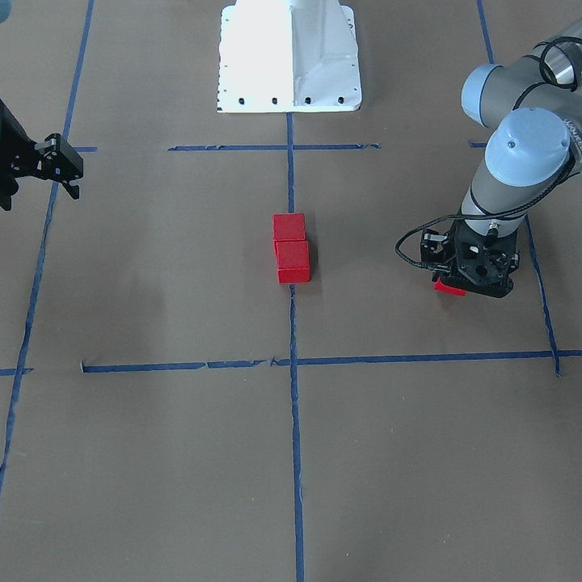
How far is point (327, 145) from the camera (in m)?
1.007
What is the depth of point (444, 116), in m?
1.043
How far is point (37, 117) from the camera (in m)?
1.001
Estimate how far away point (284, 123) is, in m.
1.014
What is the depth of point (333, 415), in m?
0.807
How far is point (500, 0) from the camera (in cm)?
118.3
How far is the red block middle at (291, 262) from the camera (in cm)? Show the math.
True span ≈ 6.5 cm
Opposite edges: (291, 241), (291, 283)
Span in the image = 283 - 241 = 42 px
Focal length ≈ 560 px
Depth = focal length * true span / span in the image = 560 * 6.5 / 42 = 86.7 cm
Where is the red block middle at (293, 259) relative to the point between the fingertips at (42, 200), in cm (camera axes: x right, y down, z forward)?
33.3, 7.4, 9.4
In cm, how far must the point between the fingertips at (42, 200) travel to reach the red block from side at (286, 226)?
34.2
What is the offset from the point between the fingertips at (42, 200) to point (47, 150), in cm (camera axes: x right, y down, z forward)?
4.9, -4.5, -8.3
